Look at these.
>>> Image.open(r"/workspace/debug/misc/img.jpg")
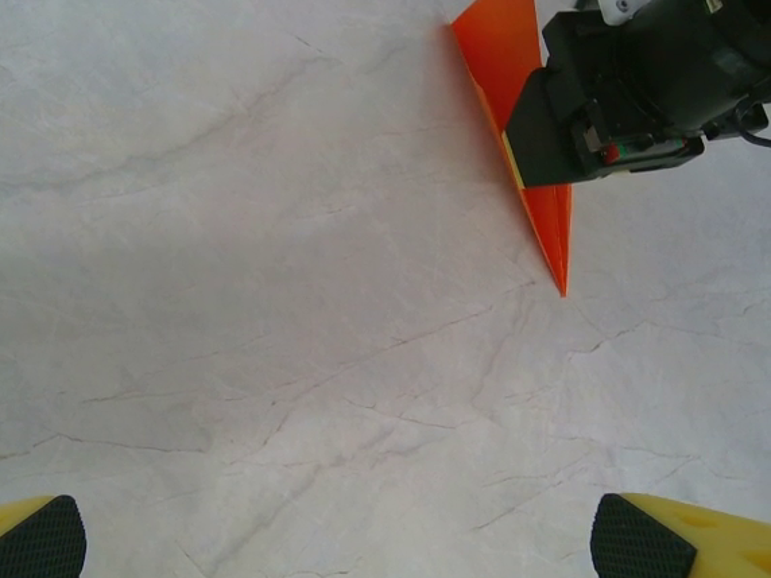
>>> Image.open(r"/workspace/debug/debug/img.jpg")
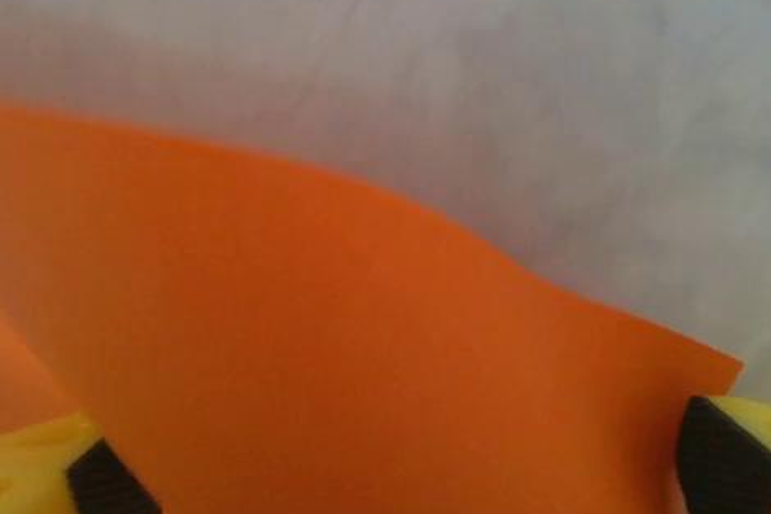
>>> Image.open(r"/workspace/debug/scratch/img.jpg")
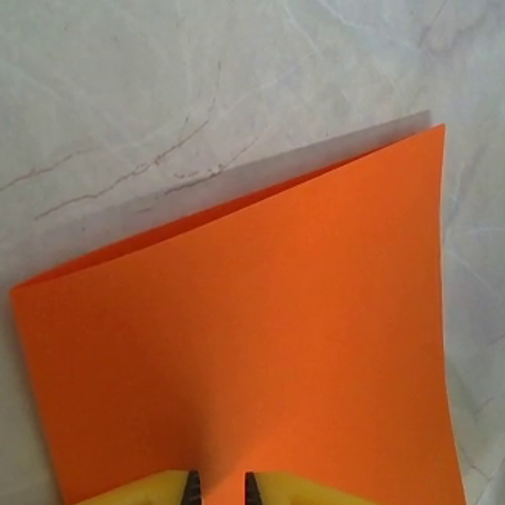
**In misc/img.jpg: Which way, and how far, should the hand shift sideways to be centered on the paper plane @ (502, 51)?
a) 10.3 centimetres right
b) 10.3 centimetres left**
a

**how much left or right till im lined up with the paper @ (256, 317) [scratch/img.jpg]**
0.6 centimetres right

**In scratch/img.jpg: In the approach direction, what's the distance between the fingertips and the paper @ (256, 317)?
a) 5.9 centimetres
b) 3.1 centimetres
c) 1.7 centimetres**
c

